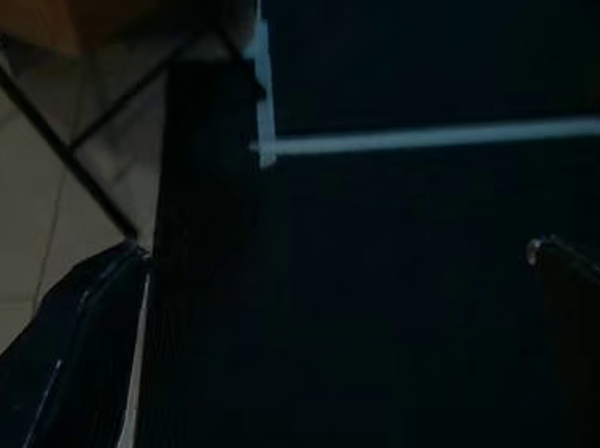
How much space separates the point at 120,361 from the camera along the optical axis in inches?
3.78

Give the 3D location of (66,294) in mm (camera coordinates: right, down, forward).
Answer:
(-31, 9, 88)

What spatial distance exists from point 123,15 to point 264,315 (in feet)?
1.494

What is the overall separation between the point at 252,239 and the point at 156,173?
0.231 m

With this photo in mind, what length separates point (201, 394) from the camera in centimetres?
88.7

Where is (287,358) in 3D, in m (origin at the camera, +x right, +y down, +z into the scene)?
(-0.017, 0.184, 0.911)

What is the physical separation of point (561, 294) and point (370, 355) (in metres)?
0.826

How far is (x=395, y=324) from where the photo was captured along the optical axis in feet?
3.062

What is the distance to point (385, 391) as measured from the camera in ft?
2.886

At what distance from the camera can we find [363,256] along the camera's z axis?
3.301ft

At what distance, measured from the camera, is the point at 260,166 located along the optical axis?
1.136 metres

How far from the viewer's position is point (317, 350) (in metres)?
0.916

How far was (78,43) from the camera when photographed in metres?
0.707

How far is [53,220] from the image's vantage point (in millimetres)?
1087

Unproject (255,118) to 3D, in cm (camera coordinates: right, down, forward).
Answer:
(-8.2, -19.8, 121.3)

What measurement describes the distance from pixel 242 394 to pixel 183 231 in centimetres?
29.6
